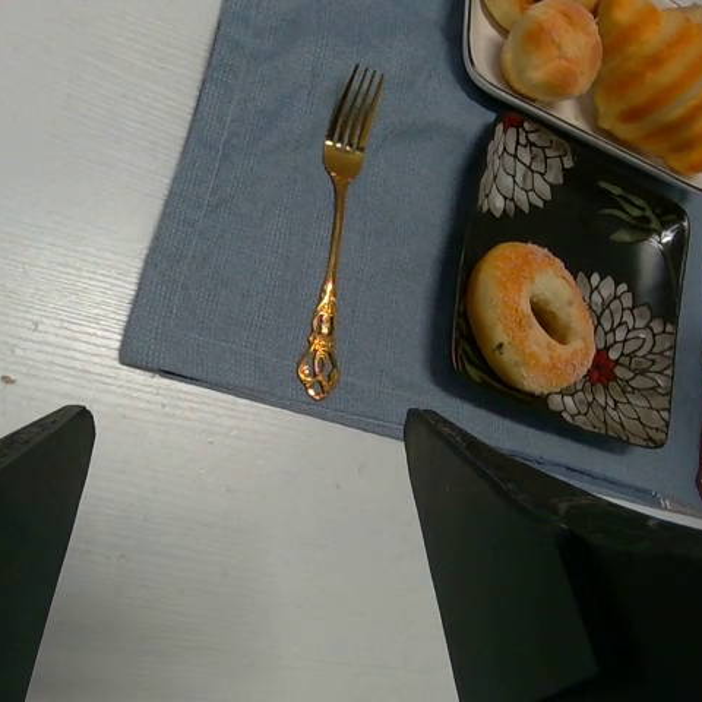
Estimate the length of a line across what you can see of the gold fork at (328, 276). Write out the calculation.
Physical span ≈ 20.9 cm
Edges: (311, 396), (359, 72)
Span in pixels = √((359 − 311)² + (396 − 72)²) = 328 px
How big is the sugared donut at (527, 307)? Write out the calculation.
Physical span ≈ 9.4 cm
Edges: (494, 249), (563, 386)
Span in pixels = √((563 − 494)² + (386 − 249)²) = 153 px
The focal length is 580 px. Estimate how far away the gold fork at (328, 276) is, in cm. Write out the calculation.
Distance from the camera = focal length × physical span / span in pixels = 580 × 20.9 / 328 = 37.0 cm
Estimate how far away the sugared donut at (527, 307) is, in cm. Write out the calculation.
Distance from the camera = focal length × physical span / span in pixels = 580 × 9.4 / 153 = 35.6 cm
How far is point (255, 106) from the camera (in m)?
0.339
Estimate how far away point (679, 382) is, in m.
0.443
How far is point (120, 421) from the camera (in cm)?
29.4
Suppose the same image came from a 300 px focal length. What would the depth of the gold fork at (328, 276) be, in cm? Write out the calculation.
Distance from the camera = focal length × physical span / span in pixels = 300 × 20.9 / 328 = 19.1 cm
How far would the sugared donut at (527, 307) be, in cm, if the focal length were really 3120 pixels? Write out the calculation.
Distance from the camera = focal length × physical span / span in pixels = 3120 × 9.4 / 153 = 191.7 cm
